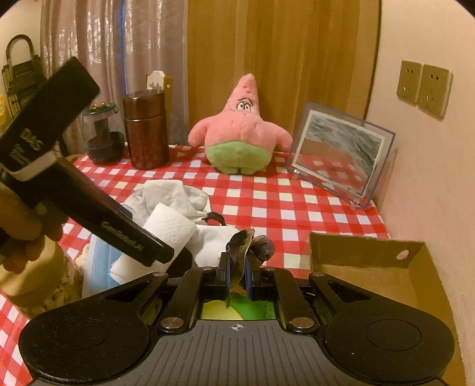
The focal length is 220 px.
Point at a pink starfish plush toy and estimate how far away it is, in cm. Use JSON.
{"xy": [240, 130], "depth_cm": 45.0}
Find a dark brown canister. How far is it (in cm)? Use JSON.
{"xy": [145, 130], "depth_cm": 48.2}
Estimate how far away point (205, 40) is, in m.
0.455
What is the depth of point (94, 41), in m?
1.073
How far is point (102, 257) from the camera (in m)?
0.229
